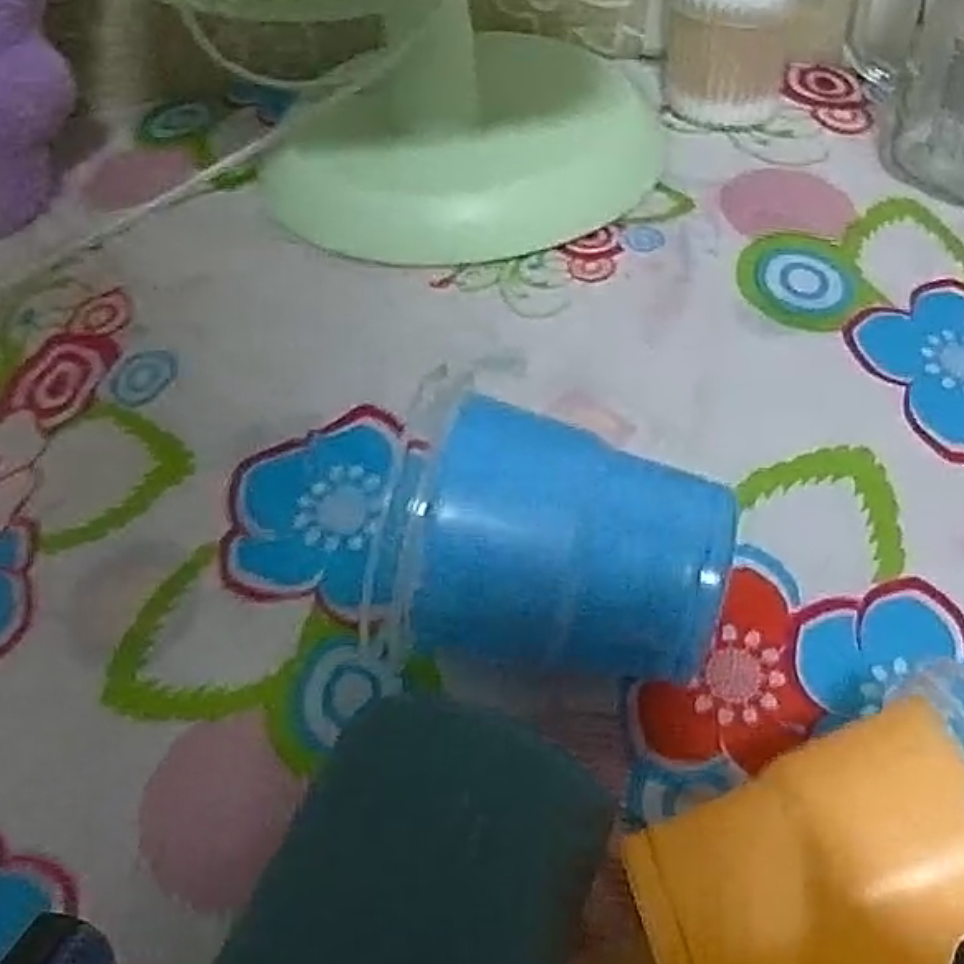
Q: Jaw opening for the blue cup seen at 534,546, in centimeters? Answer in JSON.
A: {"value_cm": 7.9}
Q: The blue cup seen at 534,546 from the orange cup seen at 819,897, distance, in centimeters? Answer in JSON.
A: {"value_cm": 9.8}
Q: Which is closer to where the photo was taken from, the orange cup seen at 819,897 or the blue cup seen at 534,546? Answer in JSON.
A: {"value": "orange cup"}
